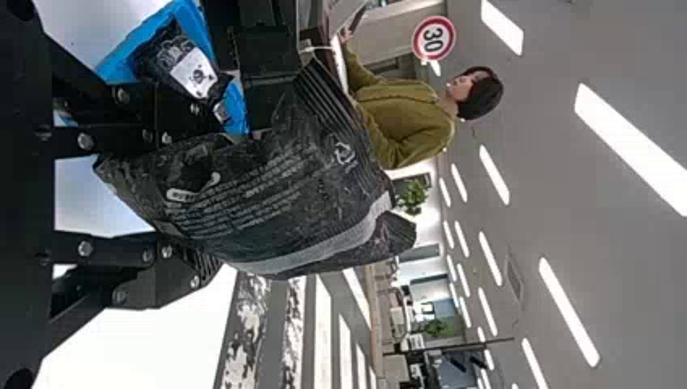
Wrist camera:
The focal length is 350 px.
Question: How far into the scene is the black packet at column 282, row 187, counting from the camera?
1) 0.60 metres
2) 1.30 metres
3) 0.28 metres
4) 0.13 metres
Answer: 4

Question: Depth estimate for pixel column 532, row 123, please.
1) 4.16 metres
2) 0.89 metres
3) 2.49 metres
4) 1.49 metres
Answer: 1

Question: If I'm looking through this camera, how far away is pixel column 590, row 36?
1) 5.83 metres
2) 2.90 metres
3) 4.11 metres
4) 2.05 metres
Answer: 2

